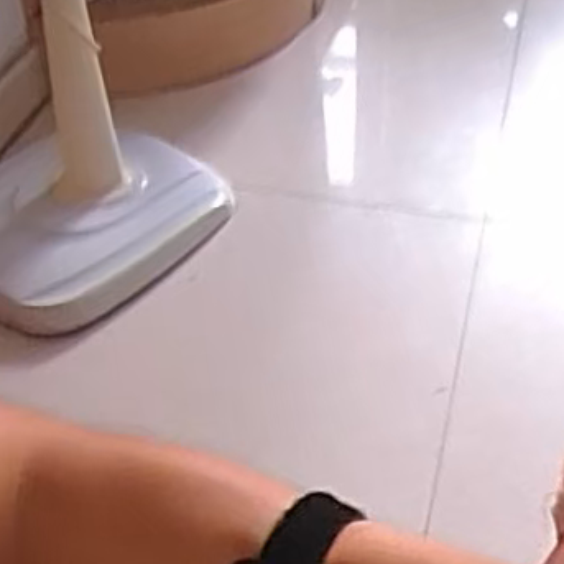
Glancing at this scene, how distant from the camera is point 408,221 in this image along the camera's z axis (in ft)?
4.749

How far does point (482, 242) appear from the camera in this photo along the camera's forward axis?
1.381 m

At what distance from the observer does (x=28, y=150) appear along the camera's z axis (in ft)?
4.609

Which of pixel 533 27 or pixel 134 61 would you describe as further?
pixel 533 27

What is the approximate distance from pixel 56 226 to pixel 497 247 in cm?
61.3

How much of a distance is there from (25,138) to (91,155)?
0.113 m

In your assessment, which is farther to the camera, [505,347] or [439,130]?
[439,130]

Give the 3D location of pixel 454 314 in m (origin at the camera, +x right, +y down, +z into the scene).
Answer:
(0.223, 0.041, 1.301)

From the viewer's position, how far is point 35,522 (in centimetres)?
33.3

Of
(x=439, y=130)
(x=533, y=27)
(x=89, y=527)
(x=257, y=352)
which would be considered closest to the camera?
(x=89, y=527)

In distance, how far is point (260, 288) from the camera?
1.376m

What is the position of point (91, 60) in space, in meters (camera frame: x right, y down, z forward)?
(-0.248, -0.289, 1.276)

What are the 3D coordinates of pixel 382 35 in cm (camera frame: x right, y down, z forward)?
(19.4, -47.6, 190.0)

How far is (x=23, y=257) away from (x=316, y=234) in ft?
1.385

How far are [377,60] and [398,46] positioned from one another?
77 millimetres

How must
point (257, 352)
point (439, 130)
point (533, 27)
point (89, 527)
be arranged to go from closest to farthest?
1. point (89, 527)
2. point (257, 352)
3. point (439, 130)
4. point (533, 27)

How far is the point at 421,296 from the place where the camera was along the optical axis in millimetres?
1339

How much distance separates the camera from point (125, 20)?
5.409 ft

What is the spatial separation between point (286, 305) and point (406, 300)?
0.161m

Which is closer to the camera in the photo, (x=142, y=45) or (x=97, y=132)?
(x=97, y=132)

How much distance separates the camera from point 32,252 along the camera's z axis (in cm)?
130.2

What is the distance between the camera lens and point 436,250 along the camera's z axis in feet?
4.577

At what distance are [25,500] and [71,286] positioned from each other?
959 mm
